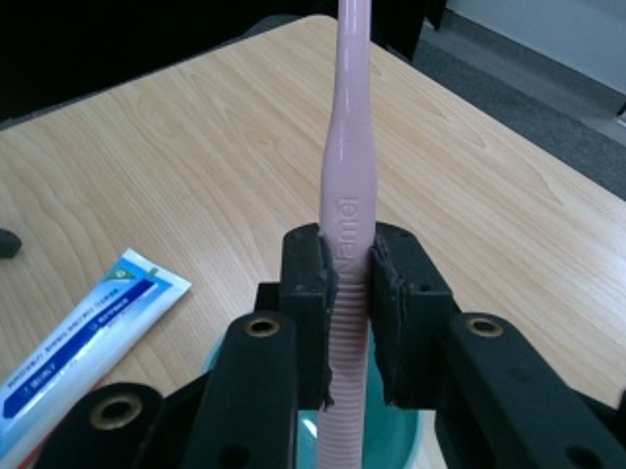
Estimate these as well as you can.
By how much does the camera's distance to the spot at column 2, row 311 exceed its distance to the toothbrush at column 347, row 196 (centimetres)?
19.7
How far from the camera would you say the spot at column 118, row 321 is (centimetres)?
26.3
Say the depth of the spot at column 139, row 86. Use centimetres.
44.4
How far back from the lens is the spot at column 576, row 212 (centimetres)?
34.8
between the spot at column 574, row 81 and the spot at column 366, row 292 which is further from camera
spot at column 574, row 81
distance from camera to the spot at column 495, row 360 (centimetres)?
6.3
Measure the spot at column 2, row 311 to the toothbrush at column 347, row 196, straight line. Use centimetres.
30.4
how far apart the spot at column 576, row 212 and the spot at column 366, row 292
Use centimetres.
32.4
